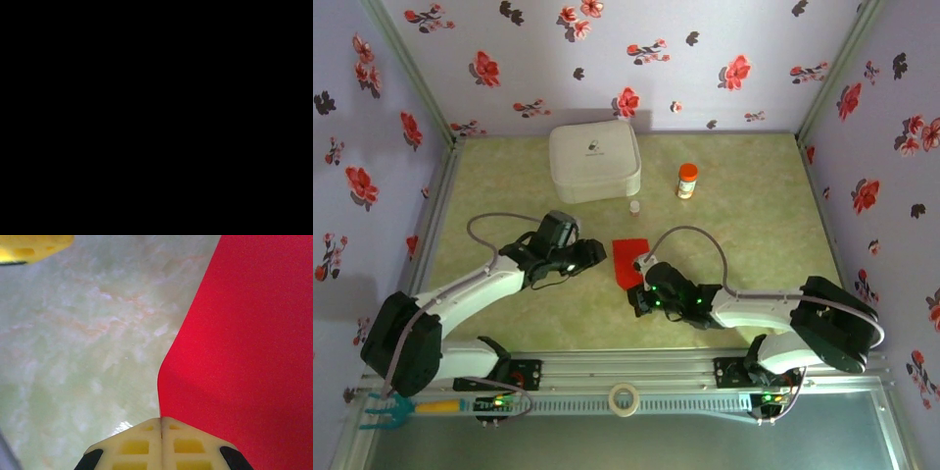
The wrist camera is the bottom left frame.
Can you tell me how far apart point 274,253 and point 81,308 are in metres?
0.191

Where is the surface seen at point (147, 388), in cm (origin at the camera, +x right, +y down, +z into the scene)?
(-0.8, 2.9, 15.6)

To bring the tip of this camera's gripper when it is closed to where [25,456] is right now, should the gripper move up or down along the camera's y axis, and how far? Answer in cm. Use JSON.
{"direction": "down", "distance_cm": 6.7}

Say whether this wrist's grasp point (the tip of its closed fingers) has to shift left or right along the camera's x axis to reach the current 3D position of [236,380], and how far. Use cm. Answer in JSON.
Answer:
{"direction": "right", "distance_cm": 4.3}

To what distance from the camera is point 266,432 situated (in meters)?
0.095

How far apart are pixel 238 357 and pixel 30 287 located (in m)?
0.307

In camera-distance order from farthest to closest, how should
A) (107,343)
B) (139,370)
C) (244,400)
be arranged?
1. (107,343)
2. (139,370)
3. (244,400)

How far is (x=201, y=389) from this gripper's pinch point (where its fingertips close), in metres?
0.037

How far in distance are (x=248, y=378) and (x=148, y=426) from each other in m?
0.061

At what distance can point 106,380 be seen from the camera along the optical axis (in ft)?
0.575

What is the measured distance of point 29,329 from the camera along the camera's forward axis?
249 millimetres

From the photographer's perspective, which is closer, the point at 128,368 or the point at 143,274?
the point at 128,368

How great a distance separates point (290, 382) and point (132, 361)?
116mm

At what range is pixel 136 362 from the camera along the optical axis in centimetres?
16.7

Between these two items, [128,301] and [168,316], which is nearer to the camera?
[168,316]

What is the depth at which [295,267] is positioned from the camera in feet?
0.372

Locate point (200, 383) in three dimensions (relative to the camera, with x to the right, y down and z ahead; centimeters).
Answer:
(2.6, 1.9, 11.8)

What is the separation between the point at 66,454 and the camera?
0.556 feet

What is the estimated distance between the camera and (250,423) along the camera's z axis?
0.325 ft

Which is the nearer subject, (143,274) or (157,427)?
(157,427)

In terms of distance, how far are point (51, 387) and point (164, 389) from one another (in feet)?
0.437

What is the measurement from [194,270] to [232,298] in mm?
63

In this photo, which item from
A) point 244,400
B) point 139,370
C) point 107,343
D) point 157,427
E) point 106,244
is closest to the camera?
point 157,427

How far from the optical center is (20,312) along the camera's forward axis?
0.891 ft

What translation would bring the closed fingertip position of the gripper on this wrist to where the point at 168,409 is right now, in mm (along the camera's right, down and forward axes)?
(5, 3, 39)

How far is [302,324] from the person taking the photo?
0.102m

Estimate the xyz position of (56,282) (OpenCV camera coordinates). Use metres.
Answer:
(-0.137, -0.095, 0.255)
